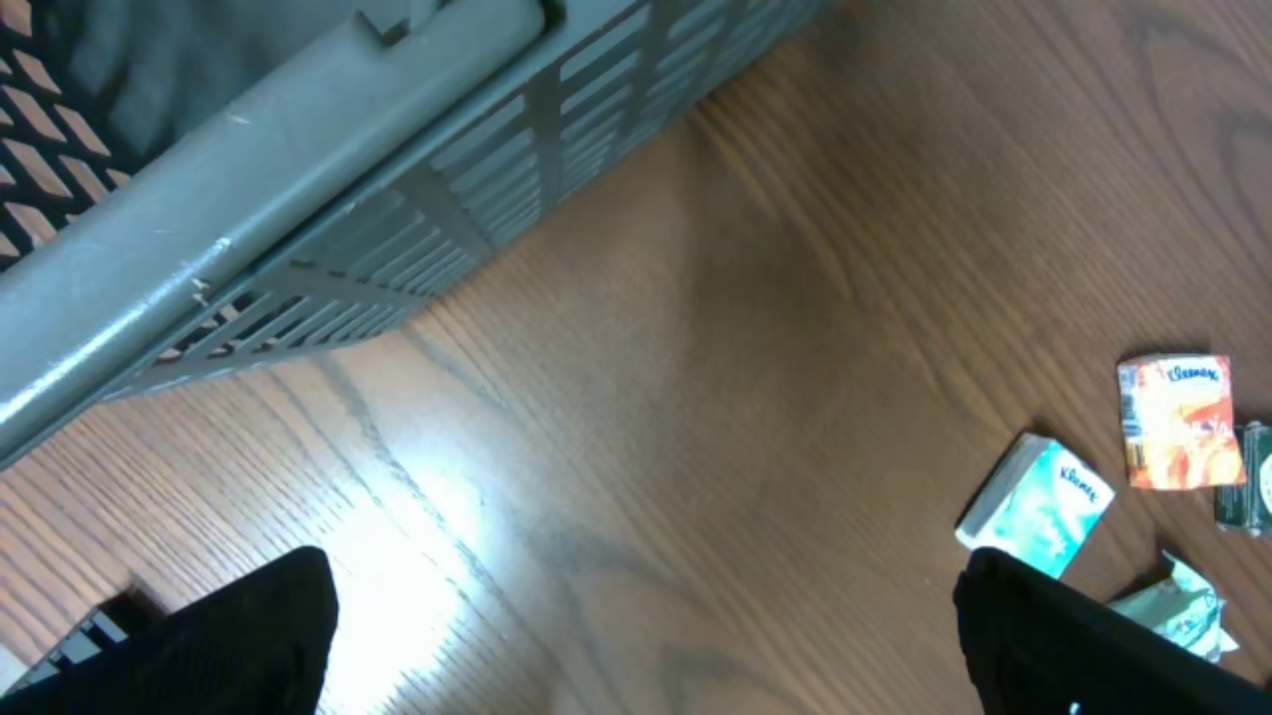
Let me know the length of the snack bag at column 1177, row 386.
A. 2.9 inches
B. 1.7 inches
C. 4.9 inches
D. 8.3 inches
=> A
How much distance separates the camera from the snack bag at column 1177, row 386?
A. 13.9 inches
B. 3.5 inches
C. 7.0 inches
D. 27.8 inches
=> A
